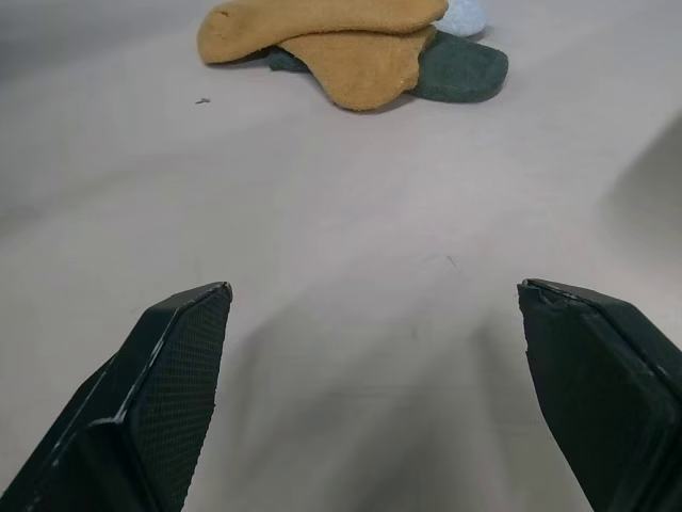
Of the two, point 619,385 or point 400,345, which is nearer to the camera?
point 619,385

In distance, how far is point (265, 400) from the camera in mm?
126

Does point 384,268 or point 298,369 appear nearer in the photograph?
point 298,369

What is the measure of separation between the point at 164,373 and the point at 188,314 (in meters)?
0.01

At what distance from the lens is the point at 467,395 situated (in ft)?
0.42

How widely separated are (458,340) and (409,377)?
22mm

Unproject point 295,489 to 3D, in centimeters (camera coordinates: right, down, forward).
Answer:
(-1.1, 6.1, 10.9)

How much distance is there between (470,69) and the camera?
0.838ft

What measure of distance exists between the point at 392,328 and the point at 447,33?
0.754 feet

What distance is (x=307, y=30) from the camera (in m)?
0.26

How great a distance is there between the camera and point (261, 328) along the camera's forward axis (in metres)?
0.14

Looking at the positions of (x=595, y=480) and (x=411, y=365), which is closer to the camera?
(x=595, y=480)

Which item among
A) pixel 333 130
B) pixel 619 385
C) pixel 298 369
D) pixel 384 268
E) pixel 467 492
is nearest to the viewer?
pixel 619 385

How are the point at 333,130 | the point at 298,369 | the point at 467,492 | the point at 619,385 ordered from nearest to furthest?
1. the point at 619,385
2. the point at 467,492
3. the point at 298,369
4. the point at 333,130

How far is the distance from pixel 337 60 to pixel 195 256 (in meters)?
0.15

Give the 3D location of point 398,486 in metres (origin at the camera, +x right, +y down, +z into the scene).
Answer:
(0.016, 0.061, 0.111)

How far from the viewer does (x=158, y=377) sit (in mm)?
64

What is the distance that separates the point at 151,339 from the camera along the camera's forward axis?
0.224 feet

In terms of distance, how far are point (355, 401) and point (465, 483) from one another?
3.7 centimetres

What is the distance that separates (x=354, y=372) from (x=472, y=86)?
0.629 ft

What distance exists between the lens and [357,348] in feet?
0.46

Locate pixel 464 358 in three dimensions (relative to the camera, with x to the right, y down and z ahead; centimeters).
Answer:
(4.1, 3.3, 13.6)

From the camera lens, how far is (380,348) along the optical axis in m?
0.14
